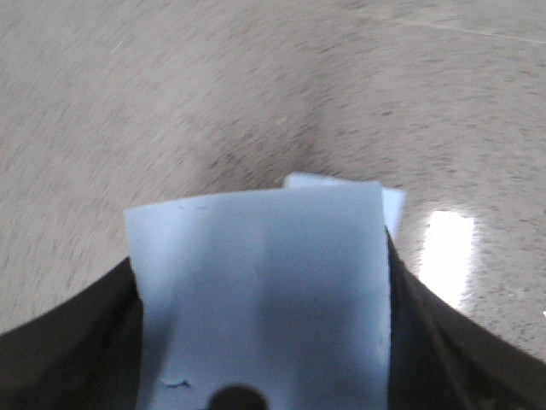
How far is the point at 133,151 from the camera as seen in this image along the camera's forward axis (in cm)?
30.5

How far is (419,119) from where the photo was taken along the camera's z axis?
0.267m

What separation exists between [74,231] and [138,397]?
0.240 metres

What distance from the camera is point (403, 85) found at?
0.272 m

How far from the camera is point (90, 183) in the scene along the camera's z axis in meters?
0.308

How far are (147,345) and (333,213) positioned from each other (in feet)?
0.168

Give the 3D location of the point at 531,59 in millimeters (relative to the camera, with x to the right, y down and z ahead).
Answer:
(159, -78, 259)

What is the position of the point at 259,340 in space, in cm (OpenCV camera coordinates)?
(-0.3, 3.4, 9.2)

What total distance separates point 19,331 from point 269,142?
22.4 cm

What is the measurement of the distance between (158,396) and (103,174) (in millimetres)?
243

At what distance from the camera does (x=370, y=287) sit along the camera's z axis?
95mm

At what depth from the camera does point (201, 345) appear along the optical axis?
0.302 ft

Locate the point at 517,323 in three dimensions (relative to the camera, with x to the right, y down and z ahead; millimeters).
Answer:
(138, 78, 239)

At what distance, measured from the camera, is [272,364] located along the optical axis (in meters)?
0.092

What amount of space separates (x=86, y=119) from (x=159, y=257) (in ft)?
0.852

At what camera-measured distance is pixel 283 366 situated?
9.2cm

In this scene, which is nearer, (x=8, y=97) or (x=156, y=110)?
(x=156, y=110)

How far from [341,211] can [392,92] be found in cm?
20.0

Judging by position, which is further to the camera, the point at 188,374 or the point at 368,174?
the point at 368,174

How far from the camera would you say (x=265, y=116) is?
0.946 ft

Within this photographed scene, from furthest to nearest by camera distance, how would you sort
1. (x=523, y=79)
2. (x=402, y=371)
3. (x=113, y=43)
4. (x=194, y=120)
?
(x=113, y=43), (x=194, y=120), (x=523, y=79), (x=402, y=371)

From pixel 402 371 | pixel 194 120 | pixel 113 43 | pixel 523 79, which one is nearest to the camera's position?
pixel 402 371

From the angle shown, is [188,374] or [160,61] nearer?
[188,374]
